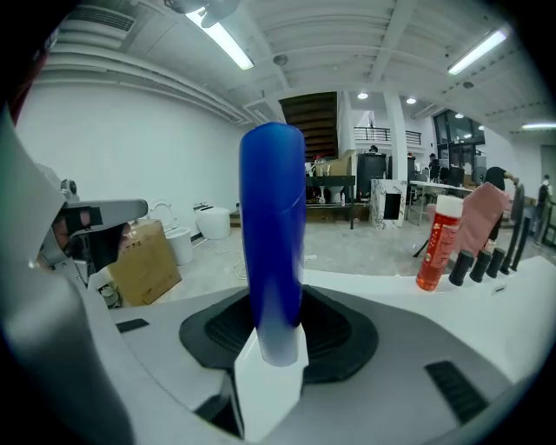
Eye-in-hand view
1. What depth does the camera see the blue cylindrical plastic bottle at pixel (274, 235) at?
The blue cylindrical plastic bottle at pixel (274, 235) sits about 7.9 cm away.
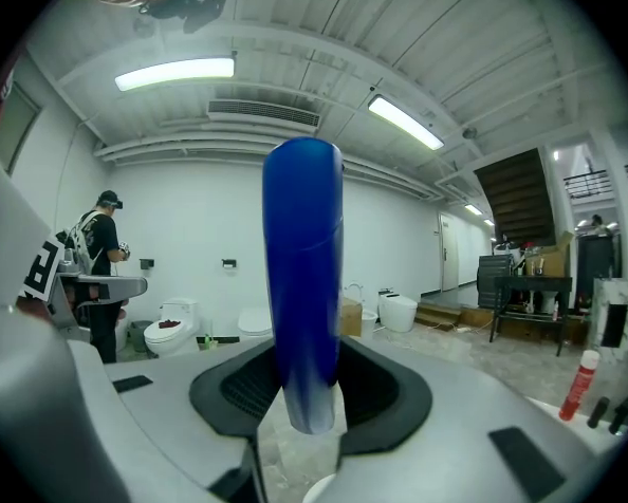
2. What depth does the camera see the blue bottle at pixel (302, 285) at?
The blue bottle at pixel (302, 285) sits about 8.5 cm away.
